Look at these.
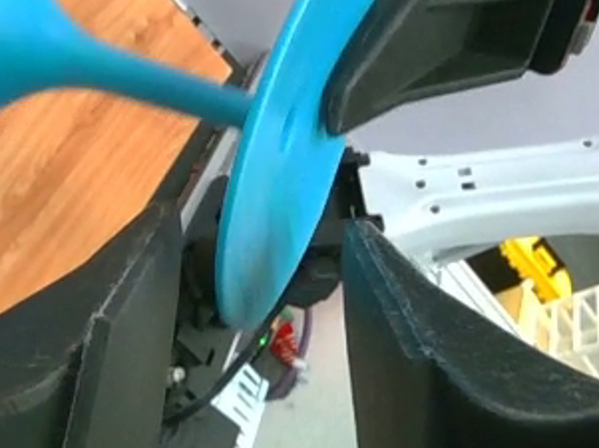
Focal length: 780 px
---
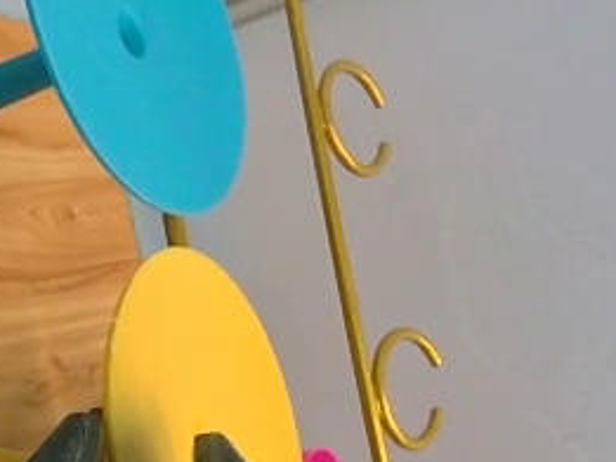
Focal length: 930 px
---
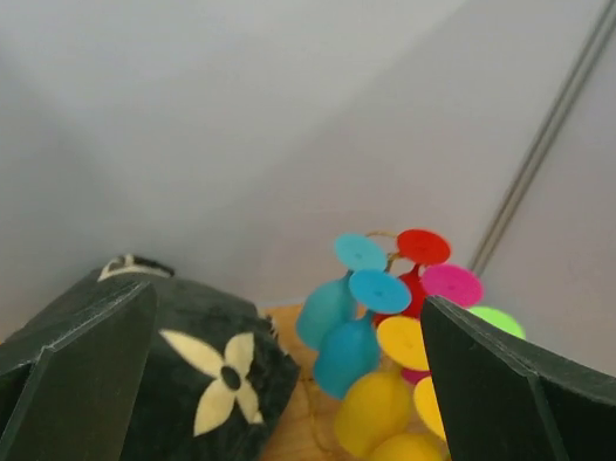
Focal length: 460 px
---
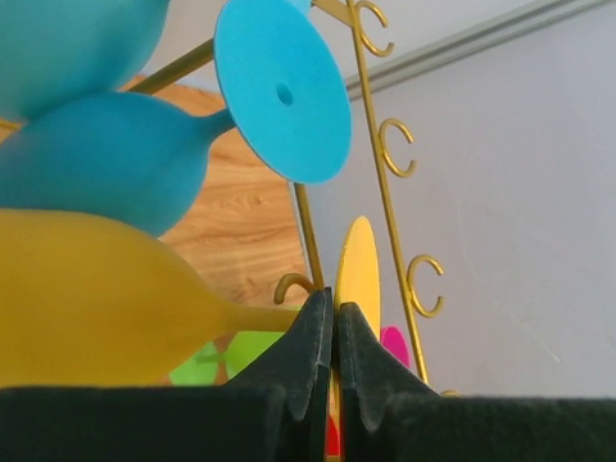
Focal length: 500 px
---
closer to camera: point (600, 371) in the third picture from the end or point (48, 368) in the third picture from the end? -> Point (48, 368) in the third picture from the end
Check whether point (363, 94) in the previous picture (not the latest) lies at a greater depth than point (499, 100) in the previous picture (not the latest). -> No
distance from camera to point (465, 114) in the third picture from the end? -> 75.4 cm
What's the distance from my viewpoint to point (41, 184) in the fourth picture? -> 21.7 cm
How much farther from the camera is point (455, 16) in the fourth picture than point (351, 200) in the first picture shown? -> 16.1 cm
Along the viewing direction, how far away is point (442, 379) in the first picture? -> 7.5 cm
